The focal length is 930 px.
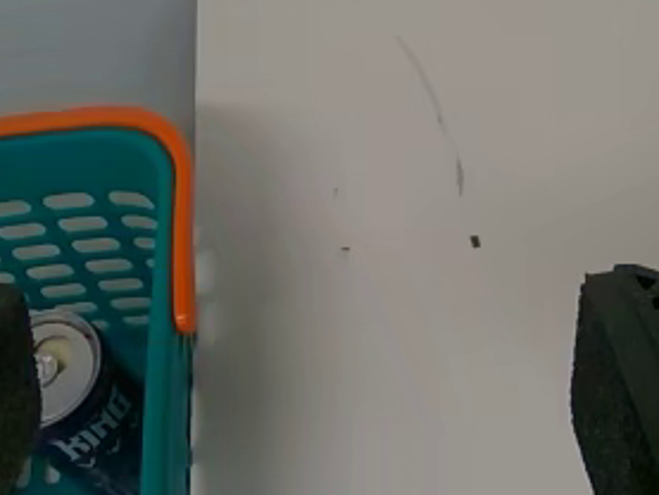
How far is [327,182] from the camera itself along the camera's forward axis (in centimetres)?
43.9

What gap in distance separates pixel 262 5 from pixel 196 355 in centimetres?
20.2

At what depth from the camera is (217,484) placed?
37.7 cm

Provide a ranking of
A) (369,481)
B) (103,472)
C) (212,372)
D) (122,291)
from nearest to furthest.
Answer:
(369,481)
(212,372)
(103,472)
(122,291)

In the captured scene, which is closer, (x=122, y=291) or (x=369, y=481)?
(x=369, y=481)

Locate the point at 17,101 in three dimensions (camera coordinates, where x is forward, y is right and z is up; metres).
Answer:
(0.633, -0.211, 0.099)

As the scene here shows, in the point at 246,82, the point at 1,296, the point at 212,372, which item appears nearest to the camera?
the point at 1,296

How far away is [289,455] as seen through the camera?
37.8cm

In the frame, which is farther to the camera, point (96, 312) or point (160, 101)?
point (160, 101)

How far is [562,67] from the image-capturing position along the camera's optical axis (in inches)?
17.66

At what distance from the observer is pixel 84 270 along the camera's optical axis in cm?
51.1

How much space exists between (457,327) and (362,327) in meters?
0.04

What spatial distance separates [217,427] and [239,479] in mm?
24

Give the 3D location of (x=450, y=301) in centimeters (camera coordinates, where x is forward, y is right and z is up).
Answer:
(39.8, 5.2, -2.3)

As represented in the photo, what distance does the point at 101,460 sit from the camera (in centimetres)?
42.3

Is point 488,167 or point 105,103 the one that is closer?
point 488,167

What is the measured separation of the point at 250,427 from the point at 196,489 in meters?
0.03

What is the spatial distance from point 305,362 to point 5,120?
0.18 meters

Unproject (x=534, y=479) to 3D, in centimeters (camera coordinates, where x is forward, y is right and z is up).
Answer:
(35.6, 7.9, -8.9)

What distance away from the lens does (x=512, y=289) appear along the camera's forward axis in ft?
1.30

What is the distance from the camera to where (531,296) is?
0.39 m

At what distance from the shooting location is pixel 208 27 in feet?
1.64

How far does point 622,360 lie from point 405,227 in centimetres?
32.1
